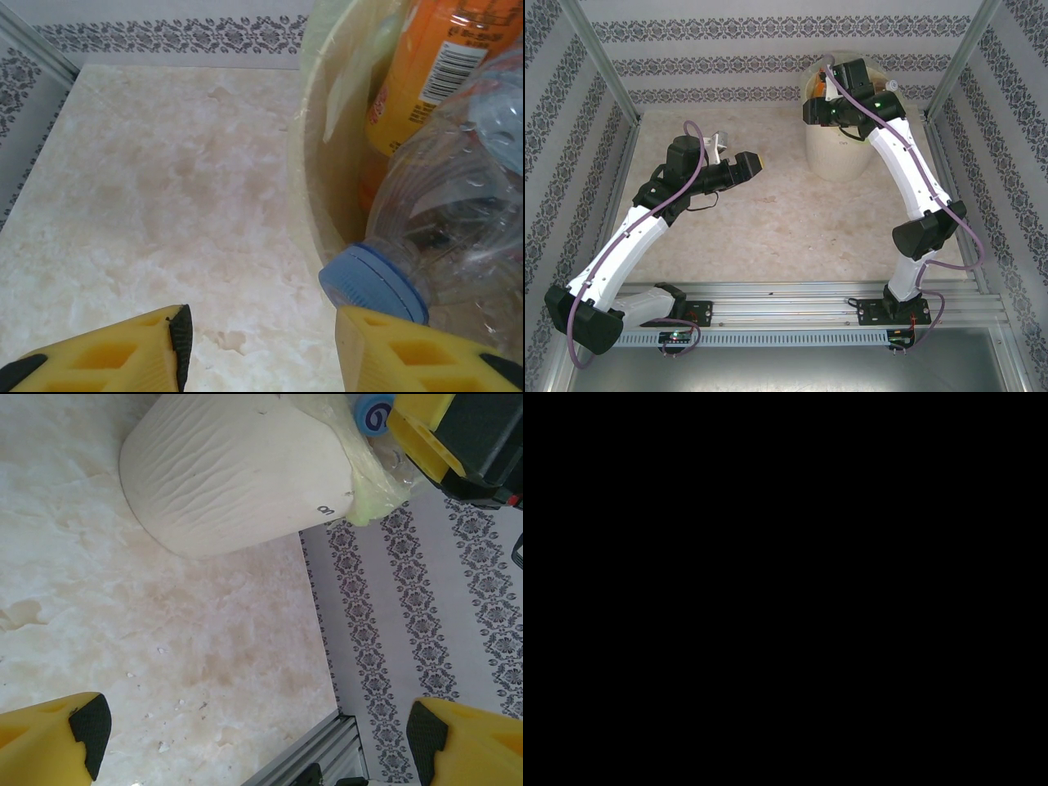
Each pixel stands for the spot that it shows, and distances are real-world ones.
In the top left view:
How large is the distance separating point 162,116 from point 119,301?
0.322m

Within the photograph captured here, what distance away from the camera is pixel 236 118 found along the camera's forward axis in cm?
53.1

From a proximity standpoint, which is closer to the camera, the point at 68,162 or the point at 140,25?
the point at 140,25

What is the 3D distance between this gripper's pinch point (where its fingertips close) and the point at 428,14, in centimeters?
13.5

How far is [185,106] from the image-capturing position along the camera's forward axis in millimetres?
574

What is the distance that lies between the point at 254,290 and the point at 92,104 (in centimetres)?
51.1

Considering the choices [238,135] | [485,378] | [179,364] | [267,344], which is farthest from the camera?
[238,135]

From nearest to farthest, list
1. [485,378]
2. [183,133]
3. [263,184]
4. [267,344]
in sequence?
[485,378]
[267,344]
[263,184]
[183,133]

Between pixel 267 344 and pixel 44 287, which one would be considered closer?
pixel 267 344

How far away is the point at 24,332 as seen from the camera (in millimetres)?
516

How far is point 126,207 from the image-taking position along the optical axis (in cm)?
53.9

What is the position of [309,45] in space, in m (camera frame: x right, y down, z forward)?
(0.024, -0.078, 0.161)

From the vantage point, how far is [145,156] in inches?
22.19

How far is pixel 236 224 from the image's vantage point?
1.539 feet

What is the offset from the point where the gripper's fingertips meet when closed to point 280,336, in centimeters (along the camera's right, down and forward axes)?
(2.3, 13.7, 30.7)

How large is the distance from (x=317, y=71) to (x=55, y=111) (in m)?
0.771

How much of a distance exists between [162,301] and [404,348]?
0.445 metres

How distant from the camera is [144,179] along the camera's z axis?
547 millimetres

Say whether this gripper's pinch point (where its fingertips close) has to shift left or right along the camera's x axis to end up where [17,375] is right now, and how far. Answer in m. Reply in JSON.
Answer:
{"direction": "left", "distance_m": 0.044}

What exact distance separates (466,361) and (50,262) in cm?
63.6

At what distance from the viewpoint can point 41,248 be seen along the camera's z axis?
1.852 ft

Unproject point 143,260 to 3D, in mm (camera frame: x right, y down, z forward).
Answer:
(-183, 94, 496)

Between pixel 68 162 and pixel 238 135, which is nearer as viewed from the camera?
pixel 238 135

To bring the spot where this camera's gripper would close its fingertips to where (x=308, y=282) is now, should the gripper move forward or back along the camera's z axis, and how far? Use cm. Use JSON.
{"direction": "forward", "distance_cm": 31.9}

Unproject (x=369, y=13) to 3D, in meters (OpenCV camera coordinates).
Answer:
(0.056, -0.097, 0.166)

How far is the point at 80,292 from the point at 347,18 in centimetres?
53.9

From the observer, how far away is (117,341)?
7.0 cm
